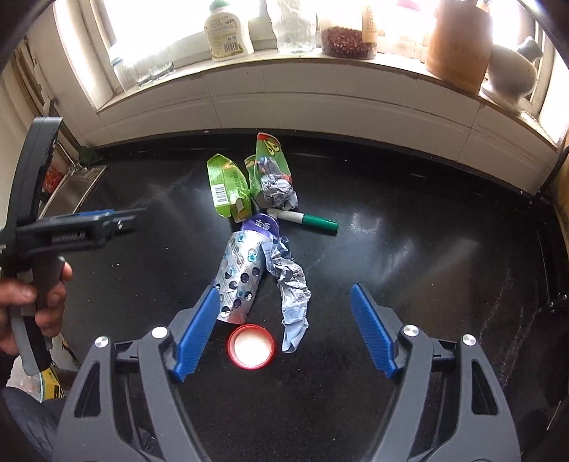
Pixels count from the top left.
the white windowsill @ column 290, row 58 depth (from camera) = 23.6 cm
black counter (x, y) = column 408, row 248
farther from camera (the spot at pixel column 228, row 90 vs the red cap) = the spot at pixel column 228, row 90
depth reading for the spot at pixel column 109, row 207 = 38.8 cm
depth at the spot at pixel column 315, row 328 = 22.8 cm
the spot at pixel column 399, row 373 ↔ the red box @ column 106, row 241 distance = not found
